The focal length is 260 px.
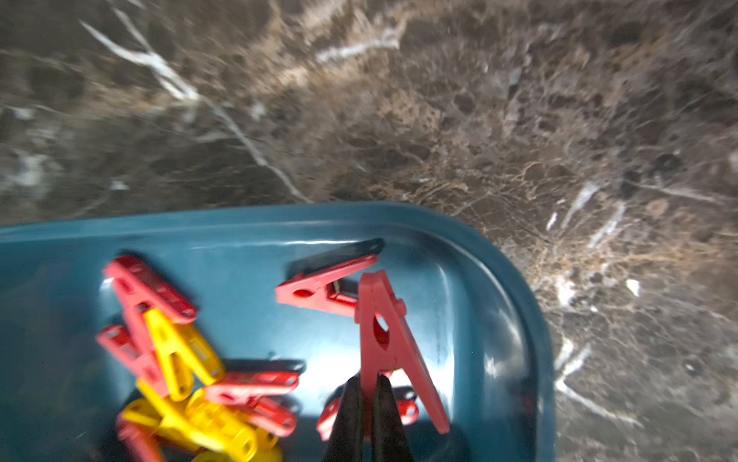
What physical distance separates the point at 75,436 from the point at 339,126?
228 millimetres

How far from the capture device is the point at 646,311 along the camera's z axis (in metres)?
0.128

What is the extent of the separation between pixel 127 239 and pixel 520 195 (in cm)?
22.0

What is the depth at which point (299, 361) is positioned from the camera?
0.508 ft

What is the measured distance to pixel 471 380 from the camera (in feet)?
0.438

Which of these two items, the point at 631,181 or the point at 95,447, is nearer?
the point at 631,181

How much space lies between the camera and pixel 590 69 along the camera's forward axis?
0.118m

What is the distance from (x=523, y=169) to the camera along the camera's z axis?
12.8 cm

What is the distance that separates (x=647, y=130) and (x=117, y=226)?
0.218 m

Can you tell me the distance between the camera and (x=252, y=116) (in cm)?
14.2

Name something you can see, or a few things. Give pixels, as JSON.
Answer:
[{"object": "red clothespin", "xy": [383, 335]}, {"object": "box wall", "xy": [499, 320]}]

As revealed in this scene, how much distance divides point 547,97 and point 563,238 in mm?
64

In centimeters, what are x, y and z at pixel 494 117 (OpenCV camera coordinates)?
(6.3, -5.5, 12.6)

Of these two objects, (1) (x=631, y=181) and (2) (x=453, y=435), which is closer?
(1) (x=631, y=181)

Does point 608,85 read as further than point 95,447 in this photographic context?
No

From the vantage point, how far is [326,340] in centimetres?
15.0

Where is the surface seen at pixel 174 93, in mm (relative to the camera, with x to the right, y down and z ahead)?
(-108, -76, 147)

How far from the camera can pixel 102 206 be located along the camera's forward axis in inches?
6.42
